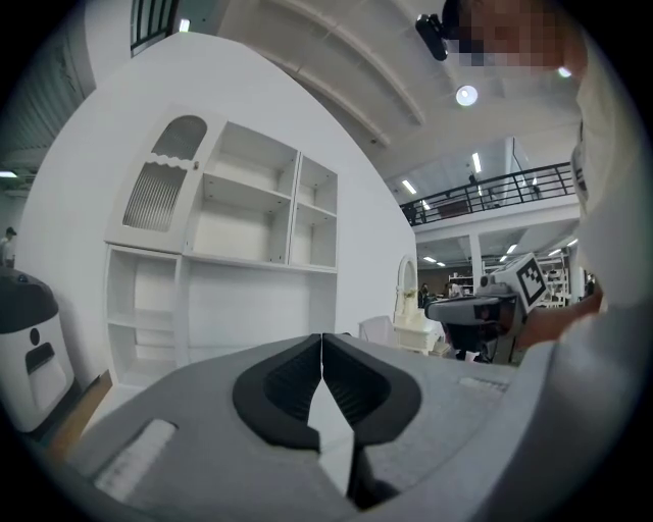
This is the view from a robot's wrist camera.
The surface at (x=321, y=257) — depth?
36.7in

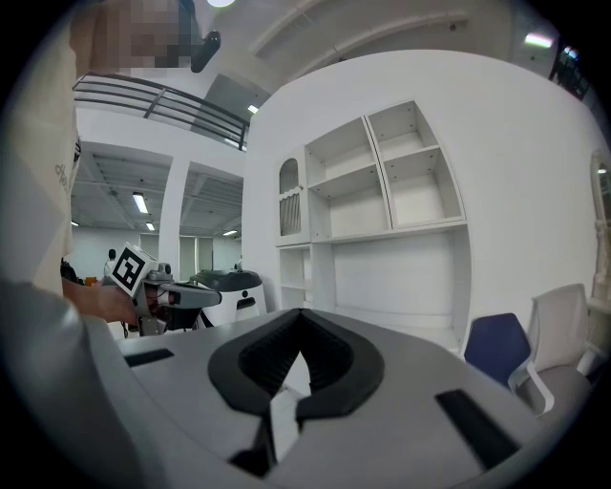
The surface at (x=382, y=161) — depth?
21.7in

